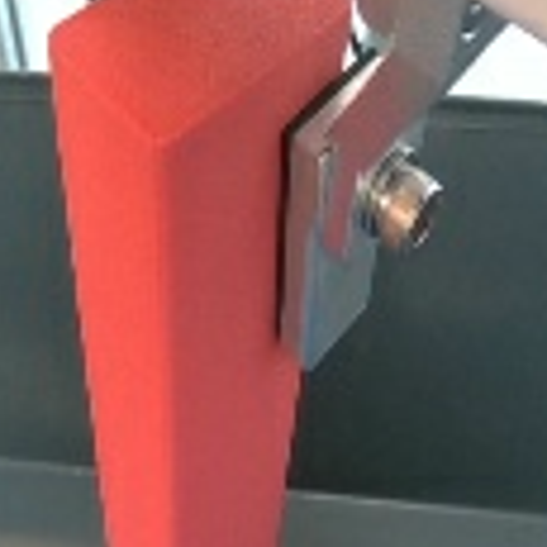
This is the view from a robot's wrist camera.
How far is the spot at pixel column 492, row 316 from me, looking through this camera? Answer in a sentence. From where the picture was taken, the spot at pixel column 492, row 316 is about 328 mm away.
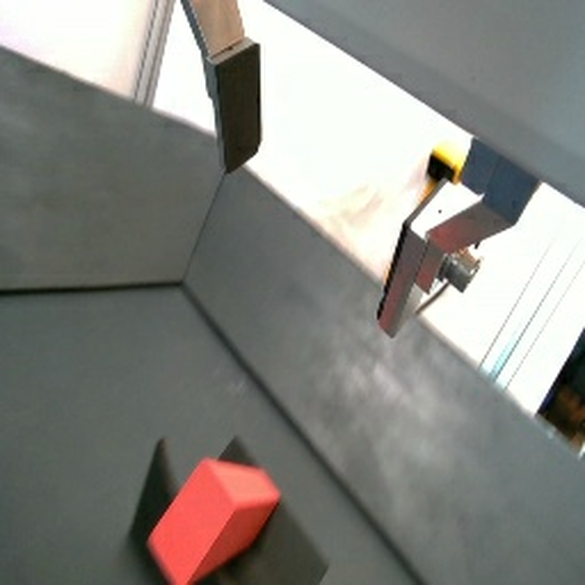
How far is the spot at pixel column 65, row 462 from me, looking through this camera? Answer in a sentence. From where the picture was taken, the spot at pixel column 65, row 462 is about 287 mm away.
